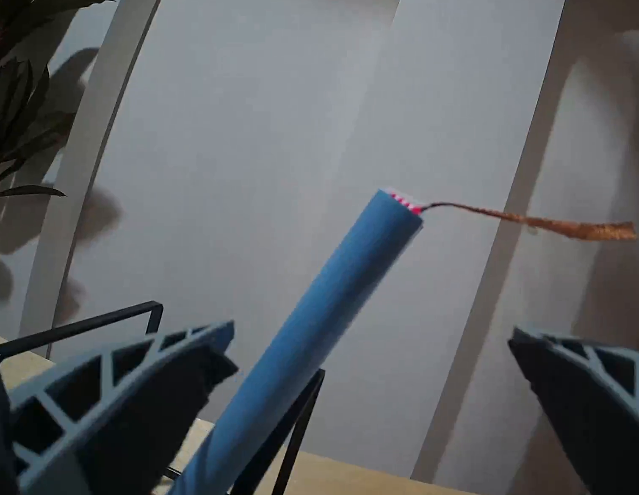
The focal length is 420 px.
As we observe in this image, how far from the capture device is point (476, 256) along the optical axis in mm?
1170

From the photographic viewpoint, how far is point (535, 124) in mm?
1304

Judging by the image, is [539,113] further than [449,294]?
Yes

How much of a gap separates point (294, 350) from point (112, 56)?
1.427 meters

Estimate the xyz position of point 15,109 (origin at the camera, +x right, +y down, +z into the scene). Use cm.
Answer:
(-85.8, -37.0, 108.2)

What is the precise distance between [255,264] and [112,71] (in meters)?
0.761

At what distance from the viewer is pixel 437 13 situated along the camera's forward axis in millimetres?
1109

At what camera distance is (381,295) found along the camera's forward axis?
1195mm

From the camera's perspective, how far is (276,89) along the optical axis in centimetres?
133.0

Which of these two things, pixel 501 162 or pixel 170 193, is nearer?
pixel 501 162

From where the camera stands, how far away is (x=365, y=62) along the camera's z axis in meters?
1.306

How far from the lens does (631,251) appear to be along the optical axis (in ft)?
4.357

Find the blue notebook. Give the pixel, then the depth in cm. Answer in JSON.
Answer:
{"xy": [305, 351], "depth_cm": 10.5}

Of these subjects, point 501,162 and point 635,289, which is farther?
point 635,289

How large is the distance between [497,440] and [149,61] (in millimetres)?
1791

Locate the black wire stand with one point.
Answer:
(72, 329)

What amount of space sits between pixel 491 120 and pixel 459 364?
0.827 meters

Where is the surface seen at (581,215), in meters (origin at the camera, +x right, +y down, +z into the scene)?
(0.920, -0.102, 1.325)

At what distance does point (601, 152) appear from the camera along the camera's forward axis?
1300 millimetres
